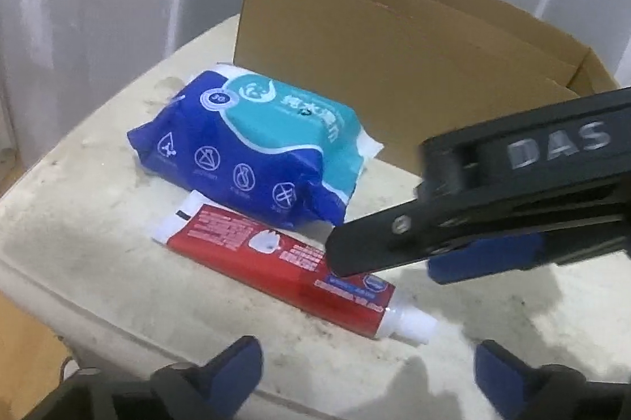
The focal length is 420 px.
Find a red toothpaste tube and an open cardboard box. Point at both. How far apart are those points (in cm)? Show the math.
Red toothpaste tube: pixel (283, 263), depth ≈ 20.9 cm
Open cardboard box: pixel (396, 31), depth ≈ 24.1 cm
Gap across the image ≈ 15.6 cm
Depth gap = 24.1 - 20.9 = 3.2 cm
Distance = √(gap across the image² + depth gap²) = √(15.6² + 3.2²) = 15.9 cm
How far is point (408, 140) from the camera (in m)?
0.292
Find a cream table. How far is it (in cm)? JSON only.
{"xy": [84, 225], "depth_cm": 19.4}
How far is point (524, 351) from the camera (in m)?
0.235
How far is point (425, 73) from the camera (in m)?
0.255
